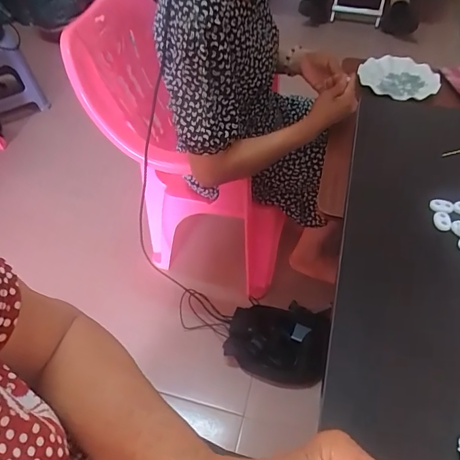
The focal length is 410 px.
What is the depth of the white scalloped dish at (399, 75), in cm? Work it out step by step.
Edge pixels: (356, 73), (441, 83)
Actual size: about 21.1 cm
Size in the image = sqrt((441 - 356)^2 + (83 - 73)^2) = 86 px
Depth = focal length * actual size / size in the image = 410 * 21.1 / 86 = 100.6 cm
